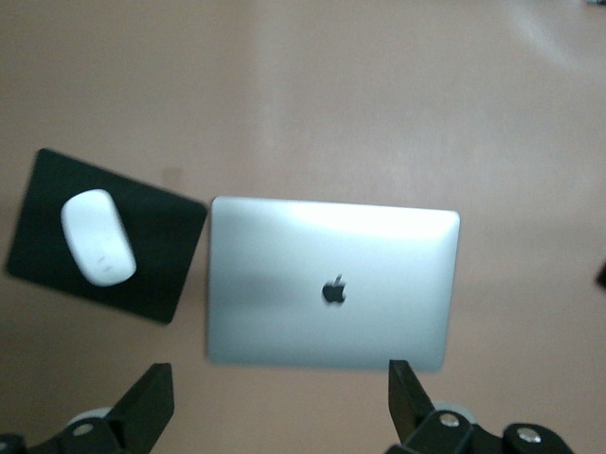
Q: Under 100 mm from my fingertips to the closed laptop at (331, 281)? Return a boolean.
A: false
Q: The white mouse at (98, 236) sits on which side of the fingers, left or right?
A: left
Q: distance camera the white mouse at (98, 236)
[mm]
A: 418 mm
